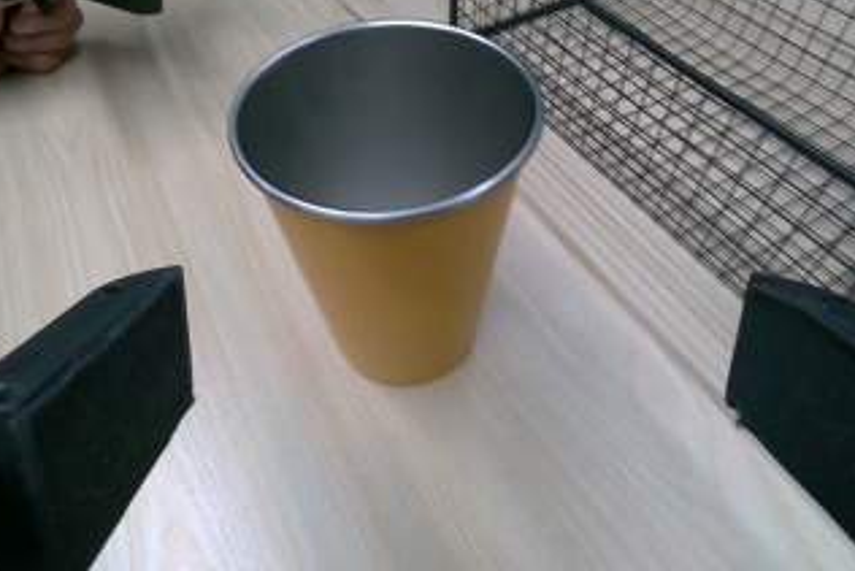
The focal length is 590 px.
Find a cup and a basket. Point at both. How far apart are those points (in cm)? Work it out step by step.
Cup: at (385, 117), depth ~ 20.5 cm
Basket: at (748, 55), depth ~ 34.8 cm
Difference in the image plane ~ 22.3 cm
Depth difference = 34.8 - 20.5 = 14.3 cm
Straight-line distance = sqrt(difference in the image plane**2 + depth difference**2) = sqrt(22.3**2 + 14.3**2) = 26.5 cm
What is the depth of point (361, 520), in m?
0.20
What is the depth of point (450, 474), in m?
0.21
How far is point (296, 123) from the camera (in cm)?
19.1
